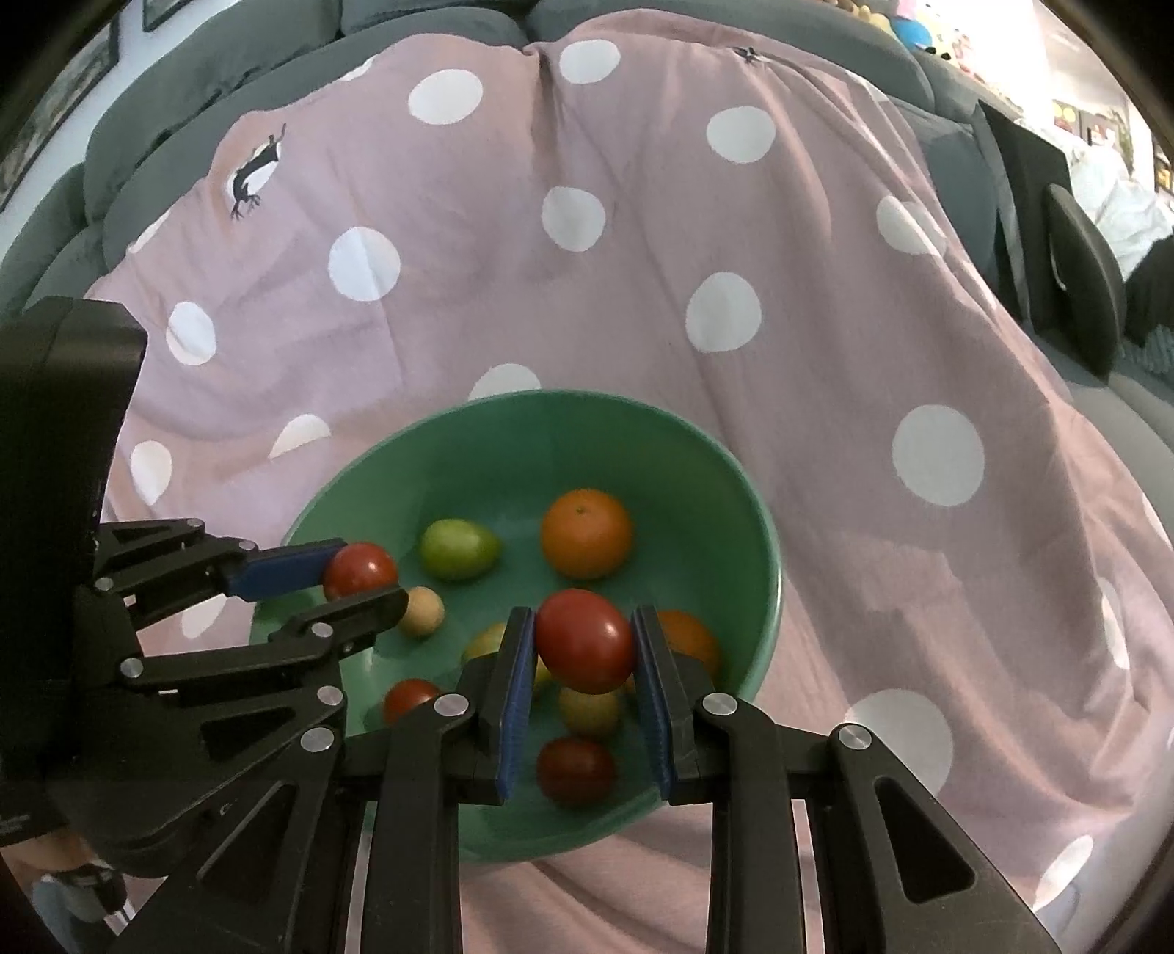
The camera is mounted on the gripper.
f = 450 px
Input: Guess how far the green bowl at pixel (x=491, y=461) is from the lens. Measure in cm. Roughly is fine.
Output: 24 cm
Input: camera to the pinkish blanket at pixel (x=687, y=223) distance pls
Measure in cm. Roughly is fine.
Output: 32 cm
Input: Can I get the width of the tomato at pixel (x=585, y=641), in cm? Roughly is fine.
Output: 2 cm
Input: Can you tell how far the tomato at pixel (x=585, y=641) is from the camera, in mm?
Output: 104 mm
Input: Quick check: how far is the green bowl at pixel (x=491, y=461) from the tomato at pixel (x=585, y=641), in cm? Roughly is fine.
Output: 16 cm
